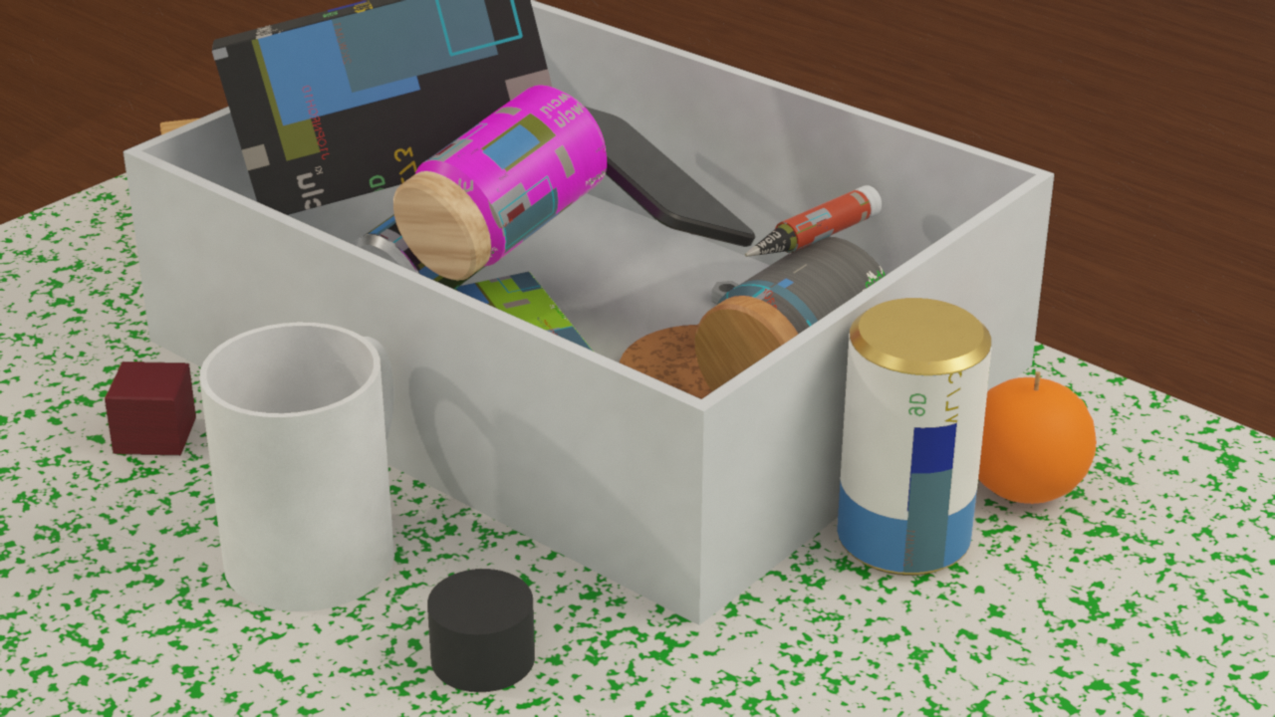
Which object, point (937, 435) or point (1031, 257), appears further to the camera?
point (1031, 257)

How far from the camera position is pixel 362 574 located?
3.315 ft

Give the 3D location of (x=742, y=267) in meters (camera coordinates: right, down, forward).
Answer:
(0.063, -0.055, 1.283)

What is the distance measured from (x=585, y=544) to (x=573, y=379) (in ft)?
0.302

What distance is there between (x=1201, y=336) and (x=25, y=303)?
1.528 meters

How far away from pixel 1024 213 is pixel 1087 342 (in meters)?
1.315

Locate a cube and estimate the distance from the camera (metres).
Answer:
(150, 408), 1.101 metres

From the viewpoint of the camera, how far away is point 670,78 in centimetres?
127.4

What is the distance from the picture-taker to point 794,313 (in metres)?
1.099

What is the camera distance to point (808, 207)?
1245 millimetres

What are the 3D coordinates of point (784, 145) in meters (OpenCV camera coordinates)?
(0.085, -0.124, 1.238)

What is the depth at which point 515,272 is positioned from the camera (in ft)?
4.190

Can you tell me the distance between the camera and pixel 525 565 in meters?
1.037

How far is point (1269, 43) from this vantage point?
10.206 ft

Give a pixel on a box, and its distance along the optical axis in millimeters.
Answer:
(371,91), 1148 millimeters

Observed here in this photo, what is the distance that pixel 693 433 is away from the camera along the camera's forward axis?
0.945 metres

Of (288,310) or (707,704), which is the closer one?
(707,704)

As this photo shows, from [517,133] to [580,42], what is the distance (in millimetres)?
228

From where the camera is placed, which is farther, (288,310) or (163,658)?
(288,310)
